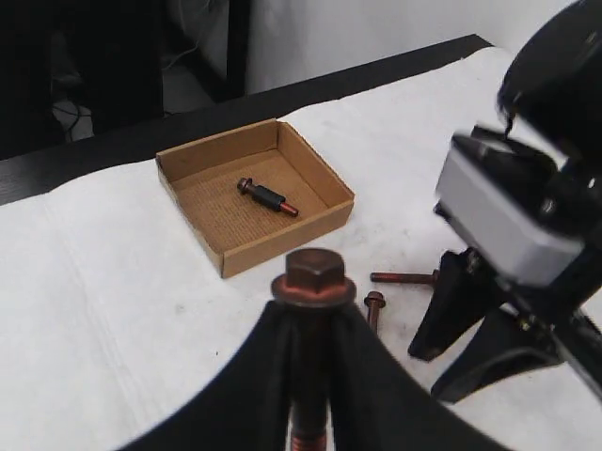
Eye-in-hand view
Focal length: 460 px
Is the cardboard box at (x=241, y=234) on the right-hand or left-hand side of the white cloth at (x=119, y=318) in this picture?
right

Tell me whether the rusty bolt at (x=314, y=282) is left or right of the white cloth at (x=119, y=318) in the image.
right

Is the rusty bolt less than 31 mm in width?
yes

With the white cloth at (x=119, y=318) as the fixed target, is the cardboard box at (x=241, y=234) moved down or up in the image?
down

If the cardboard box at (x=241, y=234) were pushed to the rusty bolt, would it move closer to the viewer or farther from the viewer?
closer

